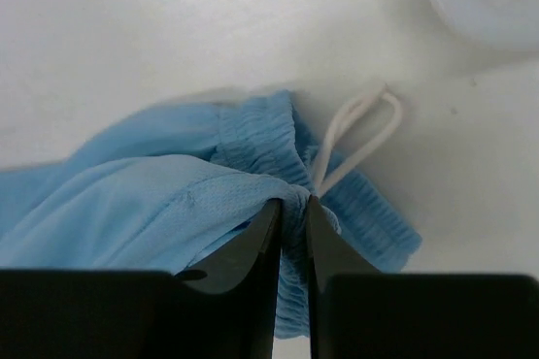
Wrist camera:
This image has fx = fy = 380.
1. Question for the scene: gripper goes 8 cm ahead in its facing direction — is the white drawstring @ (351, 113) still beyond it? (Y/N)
Y
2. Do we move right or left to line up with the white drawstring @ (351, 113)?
right
